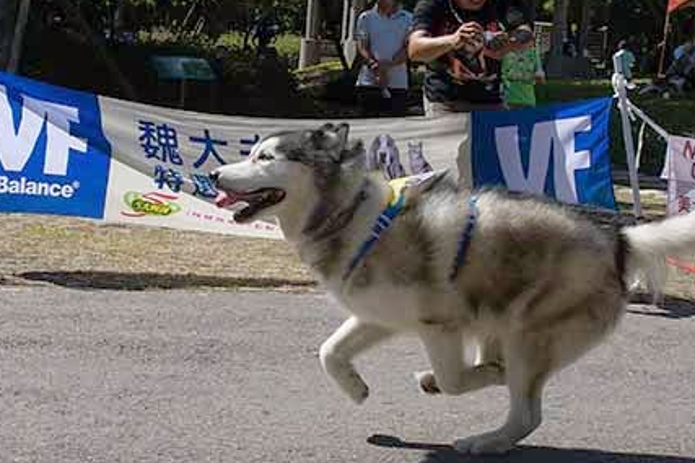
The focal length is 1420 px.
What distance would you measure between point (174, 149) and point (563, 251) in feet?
16.8

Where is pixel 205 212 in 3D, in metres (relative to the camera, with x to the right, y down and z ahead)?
(-1.03, -0.14, 10.58)

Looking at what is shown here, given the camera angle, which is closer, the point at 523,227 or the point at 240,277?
the point at 523,227

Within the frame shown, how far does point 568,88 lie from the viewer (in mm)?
28732

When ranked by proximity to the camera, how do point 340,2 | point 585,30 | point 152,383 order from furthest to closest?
point 340,2 > point 585,30 > point 152,383

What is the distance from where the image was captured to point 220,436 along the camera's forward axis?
6184 mm

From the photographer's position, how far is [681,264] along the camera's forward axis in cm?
686

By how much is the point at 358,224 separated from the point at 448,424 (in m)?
1.20

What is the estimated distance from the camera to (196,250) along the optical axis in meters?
11.6

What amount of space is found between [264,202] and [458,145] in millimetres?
4334

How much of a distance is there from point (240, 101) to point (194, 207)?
1350 cm

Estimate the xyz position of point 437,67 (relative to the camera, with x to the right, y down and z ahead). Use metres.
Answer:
(0.58, -1.05, 9.12)

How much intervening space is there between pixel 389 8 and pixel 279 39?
36.3 meters

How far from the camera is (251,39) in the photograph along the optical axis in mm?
45079

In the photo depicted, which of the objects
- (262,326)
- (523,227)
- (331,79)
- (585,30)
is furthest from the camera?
(585,30)

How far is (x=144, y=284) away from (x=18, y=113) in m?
1.54

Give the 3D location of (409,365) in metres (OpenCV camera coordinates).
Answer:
(0.34, 0.74, 7.88)

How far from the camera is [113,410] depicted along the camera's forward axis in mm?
6577

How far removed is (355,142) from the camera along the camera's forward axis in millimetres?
6142

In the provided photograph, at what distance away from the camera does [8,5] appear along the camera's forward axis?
19659 millimetres

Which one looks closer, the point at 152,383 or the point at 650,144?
the point at 152,383

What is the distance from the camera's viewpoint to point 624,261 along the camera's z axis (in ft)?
19.9

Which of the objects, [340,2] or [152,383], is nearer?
[152,383]
